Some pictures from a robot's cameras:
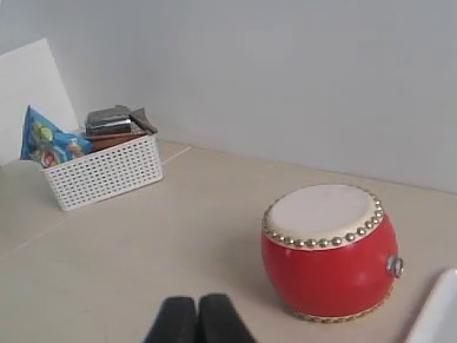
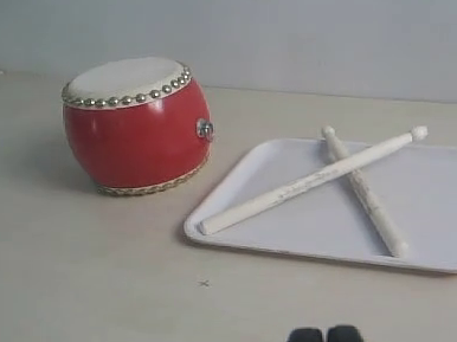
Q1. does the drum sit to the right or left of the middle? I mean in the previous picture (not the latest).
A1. Right

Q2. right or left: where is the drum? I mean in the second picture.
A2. Left

